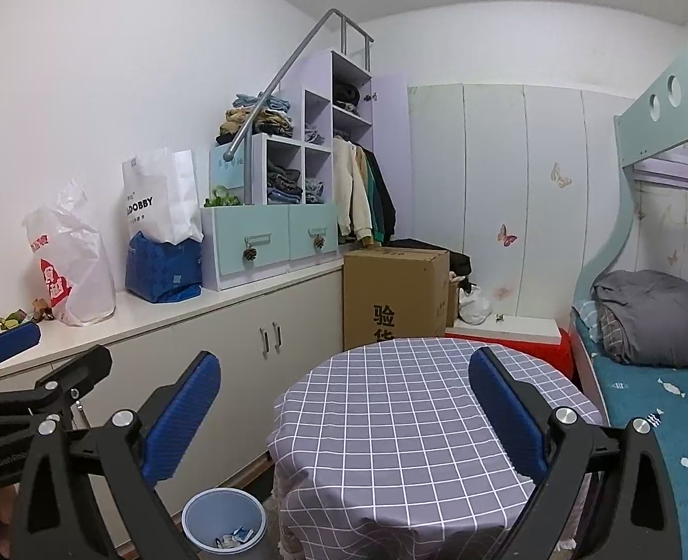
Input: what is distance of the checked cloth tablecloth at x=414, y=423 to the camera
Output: 18.1 inches
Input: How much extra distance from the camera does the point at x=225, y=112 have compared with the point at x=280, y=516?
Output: 36.8 inches
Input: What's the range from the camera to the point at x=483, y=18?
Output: 54.8 inches
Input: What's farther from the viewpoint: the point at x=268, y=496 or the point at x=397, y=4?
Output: The point at x=397, y=4
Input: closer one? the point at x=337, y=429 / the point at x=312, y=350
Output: The point at x=337, y=429
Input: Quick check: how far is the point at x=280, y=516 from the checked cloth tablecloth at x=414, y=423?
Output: 10.2 inches
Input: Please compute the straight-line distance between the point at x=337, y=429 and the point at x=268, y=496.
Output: 33.3 inches
